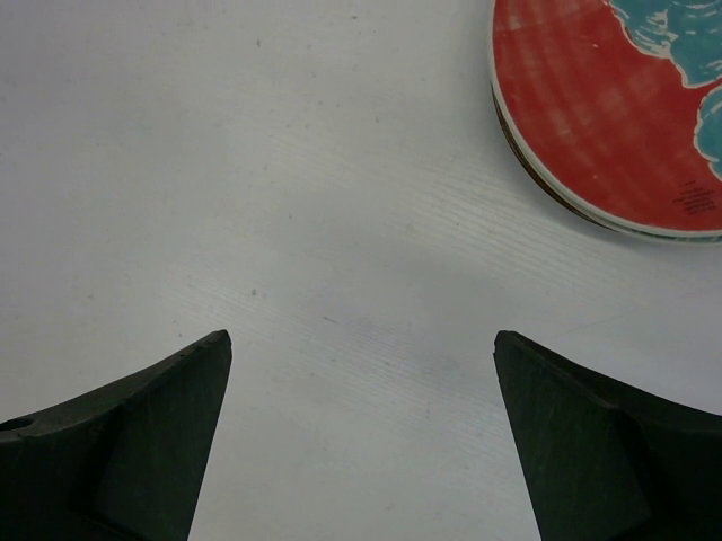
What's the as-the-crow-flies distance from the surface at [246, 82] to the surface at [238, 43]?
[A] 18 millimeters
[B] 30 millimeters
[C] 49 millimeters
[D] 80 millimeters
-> [B]
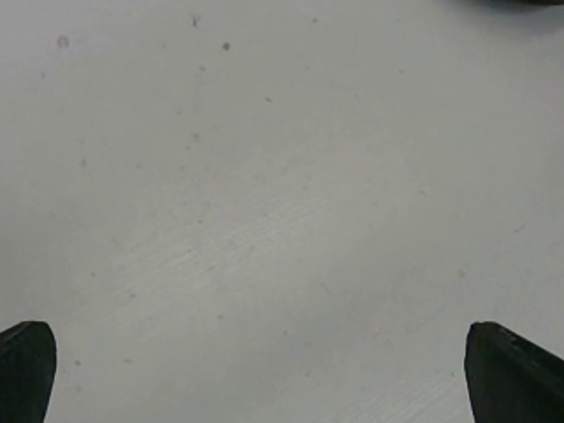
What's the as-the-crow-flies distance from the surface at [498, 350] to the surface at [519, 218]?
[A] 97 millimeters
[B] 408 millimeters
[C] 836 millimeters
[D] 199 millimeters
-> [B]
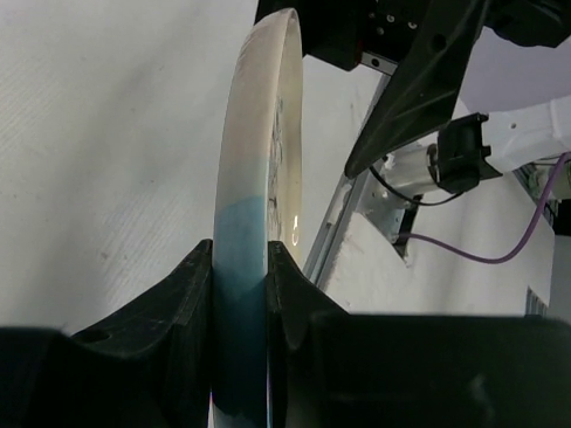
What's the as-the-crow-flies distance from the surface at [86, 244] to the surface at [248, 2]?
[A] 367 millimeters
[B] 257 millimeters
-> [A]
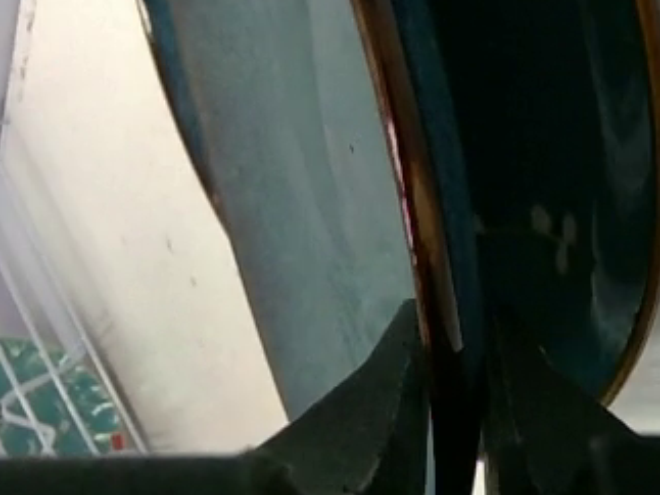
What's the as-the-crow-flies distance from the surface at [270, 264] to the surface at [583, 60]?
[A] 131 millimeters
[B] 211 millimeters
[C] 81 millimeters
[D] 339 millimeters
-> [A]
